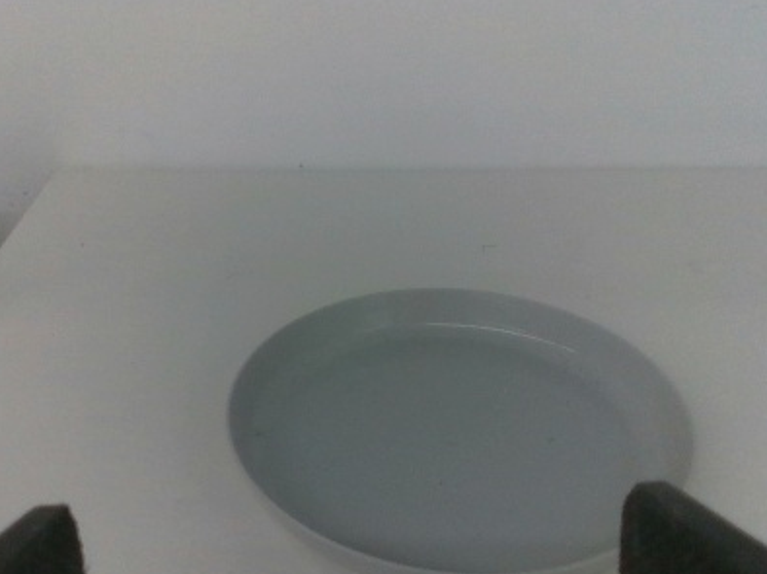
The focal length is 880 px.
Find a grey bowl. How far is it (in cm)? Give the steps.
Position in the image: (456, 421)
Edge pixels: (232, 440), (690, 440)
Size in pixels = 690 - 232 = 458 px
Real size ≈ 18.5 cm
Depth = focal length × real size / size in pixels = 880 × 18.5 / 458 = 35.5 cm
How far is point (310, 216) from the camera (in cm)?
57.5
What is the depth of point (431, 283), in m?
0.497
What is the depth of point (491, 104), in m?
0.609
